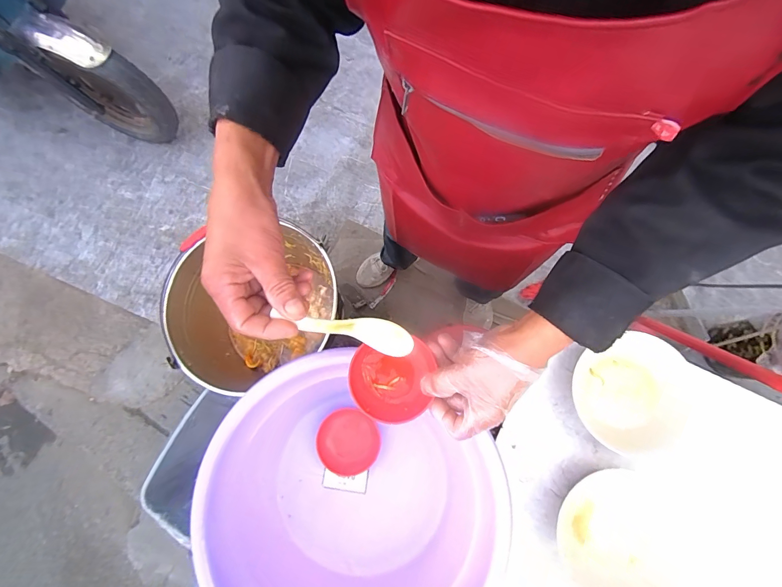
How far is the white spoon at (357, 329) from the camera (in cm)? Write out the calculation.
Edge pixels: (303, 317), (413, 348)
Actual span across the view ≈ 10.9 cm
Span in the image = √((413 - 303)² + (348 - 317)²) = 114 px
Focal length ≈ 370 px
Distance from the camera = focal length × actual span / span in the image = 370 × 10.9 / 114 = 35.4 cm
